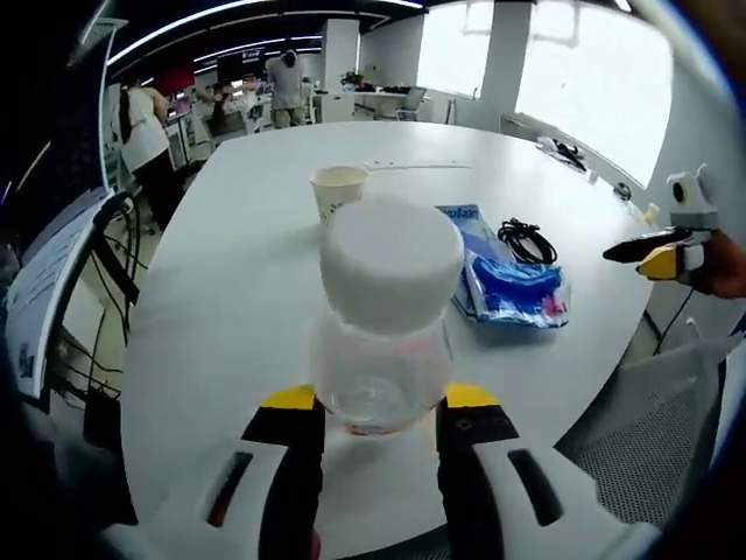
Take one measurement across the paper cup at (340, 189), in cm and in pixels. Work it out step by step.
Real size ~ 6.0 cm
Edges: (315, 196), (364, 183)
Apparent size = sqrt((364 - 315)**2 + (196 - 183)**2) = 51 px
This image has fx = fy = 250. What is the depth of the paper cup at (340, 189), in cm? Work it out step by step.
Distance = focal length * real size / apparent size = 250 * 6.0 / 51 = 29.4 cm
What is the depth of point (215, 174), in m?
0.497
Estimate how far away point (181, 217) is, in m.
0.358
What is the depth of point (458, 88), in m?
2.721
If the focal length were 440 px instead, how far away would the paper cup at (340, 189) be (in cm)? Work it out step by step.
Distance = focal length * real size / apparent size = 440 * 6.0 / 51 = 51.8 cm
